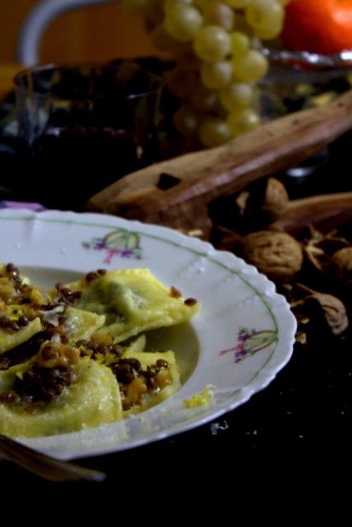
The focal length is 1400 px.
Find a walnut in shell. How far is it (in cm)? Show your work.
Location: (273, 254)
Opposite edges: (242, 240), (301, 267)
Size in pixels = √((301 - 242)² + (267 - 240)²) = 65 px
Actual size ≈ 3.6 cm
Depth = focal length · actual size / size in pixels = 1400 · 3.6 / 65 = 77.5 cm
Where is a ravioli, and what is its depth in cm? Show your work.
Location: (132, 302)
Opposite edges: (68, 286), (194, 312)
Size in pixels = √((194 - 68)² + (312 - 286)²) = 129 px
Actual size ≈ 6.6 cm
Depth = focal length · actual size / size in pixels = 1400 · 6.6 / 129 = 71.6 cm
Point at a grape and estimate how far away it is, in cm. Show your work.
Location: (212, 43)
Opposite edges: (194, 49), (229, 37)
Size in pixels = √((229 - 194)² + (49 - 37)²) = 37 px
Actual size ≈ 2.4 cm
Depth = focal length · actual size / size in pixels = 1400 · 2.4 / 37 = 90.8 cm
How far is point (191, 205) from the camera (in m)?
0.817
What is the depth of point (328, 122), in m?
0.896
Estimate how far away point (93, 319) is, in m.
0.685
